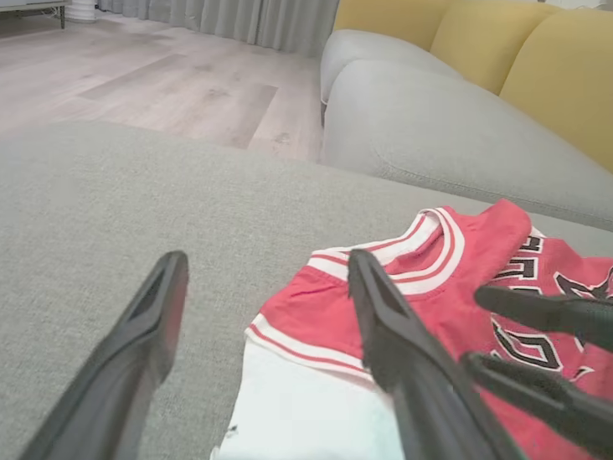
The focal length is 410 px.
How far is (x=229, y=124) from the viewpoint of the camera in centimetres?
165.7

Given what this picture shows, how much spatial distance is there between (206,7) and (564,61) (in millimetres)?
3062

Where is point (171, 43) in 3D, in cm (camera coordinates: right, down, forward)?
(-96.6, -134.1, 283.9)

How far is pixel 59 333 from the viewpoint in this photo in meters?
0.205

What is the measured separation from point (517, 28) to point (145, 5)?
3104mm

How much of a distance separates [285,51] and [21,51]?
87.40 inches

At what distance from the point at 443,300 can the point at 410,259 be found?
0.175ft

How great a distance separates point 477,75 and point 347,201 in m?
1.698

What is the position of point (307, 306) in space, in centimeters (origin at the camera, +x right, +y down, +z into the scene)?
(0.1, 4.7, 25.1)

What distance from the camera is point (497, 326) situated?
258 millimetres

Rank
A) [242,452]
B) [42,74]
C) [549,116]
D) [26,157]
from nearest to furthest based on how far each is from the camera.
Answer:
[242,452]
[26,157]
[549,116]
[42,74]

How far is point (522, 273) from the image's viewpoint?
301 millimetres

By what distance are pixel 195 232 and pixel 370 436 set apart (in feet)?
0.603

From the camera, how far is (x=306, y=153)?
1.573m

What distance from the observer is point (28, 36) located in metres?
2.151

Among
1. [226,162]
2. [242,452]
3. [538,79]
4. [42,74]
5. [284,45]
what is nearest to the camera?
[242,452]

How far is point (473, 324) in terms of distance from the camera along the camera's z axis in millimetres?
248

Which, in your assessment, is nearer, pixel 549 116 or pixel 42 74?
pixel 549 116

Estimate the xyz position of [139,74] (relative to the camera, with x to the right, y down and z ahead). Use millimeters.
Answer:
(-832, -776, 1967)

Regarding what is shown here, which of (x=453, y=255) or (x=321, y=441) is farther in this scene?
(x=453, y=255)

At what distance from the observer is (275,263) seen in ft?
0.951

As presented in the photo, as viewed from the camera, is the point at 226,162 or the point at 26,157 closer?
the point at 26,157

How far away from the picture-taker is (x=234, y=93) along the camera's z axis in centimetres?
206.2
